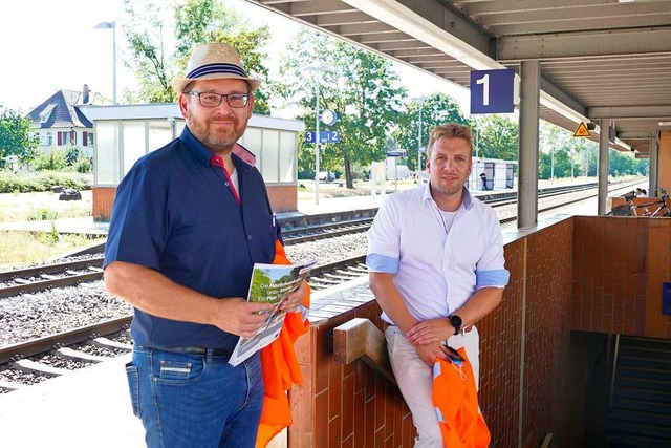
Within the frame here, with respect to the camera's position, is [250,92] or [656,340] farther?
[656,340]

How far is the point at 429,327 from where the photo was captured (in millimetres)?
3199

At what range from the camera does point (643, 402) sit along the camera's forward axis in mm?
12234

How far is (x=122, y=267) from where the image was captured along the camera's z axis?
6.82 ft

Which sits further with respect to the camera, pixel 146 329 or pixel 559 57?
pixel 559 57

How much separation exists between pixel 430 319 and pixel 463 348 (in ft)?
0.73

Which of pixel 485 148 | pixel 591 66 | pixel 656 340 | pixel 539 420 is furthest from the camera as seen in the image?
pixel 485 148

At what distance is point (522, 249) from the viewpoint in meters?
6.62

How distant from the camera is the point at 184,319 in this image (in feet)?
6.93

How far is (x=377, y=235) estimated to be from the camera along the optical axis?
3336mm

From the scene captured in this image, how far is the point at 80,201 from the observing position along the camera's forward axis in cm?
3073

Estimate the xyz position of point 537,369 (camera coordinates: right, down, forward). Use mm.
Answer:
(2162, 1561, 7789)

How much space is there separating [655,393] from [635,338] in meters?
1.35

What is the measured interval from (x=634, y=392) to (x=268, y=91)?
25240 millimetres

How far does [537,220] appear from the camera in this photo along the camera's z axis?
9398 mm

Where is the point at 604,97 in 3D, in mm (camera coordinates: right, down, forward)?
(5575, -2630, 15070)

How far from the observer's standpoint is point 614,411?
481 inches

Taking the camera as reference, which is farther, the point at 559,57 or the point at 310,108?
the point at 310,108

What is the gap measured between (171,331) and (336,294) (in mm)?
1587

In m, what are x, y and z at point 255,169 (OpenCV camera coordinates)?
(-0.30, -0.20, 2.68)

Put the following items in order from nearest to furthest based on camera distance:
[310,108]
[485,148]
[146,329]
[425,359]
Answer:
[146,329] < [425,359] < [310,108] < [485,148]

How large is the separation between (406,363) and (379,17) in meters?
3.94

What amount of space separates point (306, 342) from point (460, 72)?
899 centimetres
